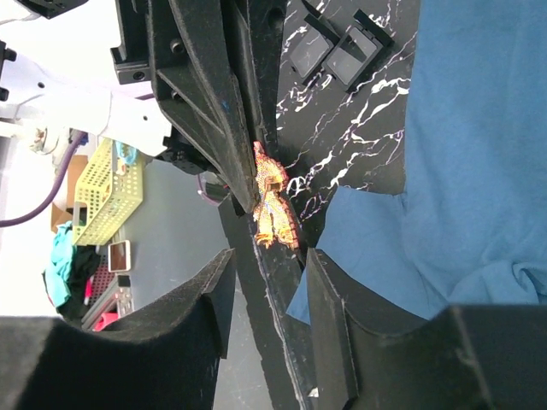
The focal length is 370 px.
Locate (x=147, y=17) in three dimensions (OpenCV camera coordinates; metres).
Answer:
(-0.057, -0.086, 0.169)

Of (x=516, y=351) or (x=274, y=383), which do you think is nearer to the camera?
(x=516, y=351)

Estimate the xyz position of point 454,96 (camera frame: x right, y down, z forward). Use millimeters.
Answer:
(180, -108, 366)

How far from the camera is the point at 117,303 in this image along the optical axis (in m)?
0.903

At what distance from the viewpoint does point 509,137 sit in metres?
0.319

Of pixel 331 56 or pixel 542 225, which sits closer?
pixel 542 225

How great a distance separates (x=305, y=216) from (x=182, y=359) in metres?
0.431

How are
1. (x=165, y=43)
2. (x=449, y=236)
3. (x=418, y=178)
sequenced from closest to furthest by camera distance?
(x=165, y=43) < (x=449, y=236) < (x=418, y=178)

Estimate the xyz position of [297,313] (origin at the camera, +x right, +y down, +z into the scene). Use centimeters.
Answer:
(3.0, 13.2, 44.9)

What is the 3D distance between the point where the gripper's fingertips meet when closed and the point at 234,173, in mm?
43

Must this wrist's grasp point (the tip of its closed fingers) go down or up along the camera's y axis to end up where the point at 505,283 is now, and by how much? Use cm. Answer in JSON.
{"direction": "down", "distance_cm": 3.5}

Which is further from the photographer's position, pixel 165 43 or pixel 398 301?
pixel 398 301

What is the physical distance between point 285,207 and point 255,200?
0.024 metres

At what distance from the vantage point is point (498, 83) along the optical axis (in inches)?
13.30

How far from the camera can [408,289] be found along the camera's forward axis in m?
0.364

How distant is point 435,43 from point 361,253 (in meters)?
0.239

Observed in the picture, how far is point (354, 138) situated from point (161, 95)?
309 mm

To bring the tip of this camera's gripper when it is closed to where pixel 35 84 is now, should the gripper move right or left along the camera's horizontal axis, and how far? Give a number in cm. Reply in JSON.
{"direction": "left", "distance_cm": 26.0}

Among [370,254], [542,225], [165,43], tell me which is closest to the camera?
[165,43]

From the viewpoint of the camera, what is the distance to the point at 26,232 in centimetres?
213.6

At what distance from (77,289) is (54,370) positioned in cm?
118.9

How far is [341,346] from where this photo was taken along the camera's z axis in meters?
0.077

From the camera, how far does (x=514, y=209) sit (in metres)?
0.306

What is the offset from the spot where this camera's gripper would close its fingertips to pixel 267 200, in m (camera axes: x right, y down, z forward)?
(0.005, -0.021, 0.010)

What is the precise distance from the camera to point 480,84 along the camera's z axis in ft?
1.149

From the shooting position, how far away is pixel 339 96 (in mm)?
486

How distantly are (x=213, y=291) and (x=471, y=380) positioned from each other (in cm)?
7.3
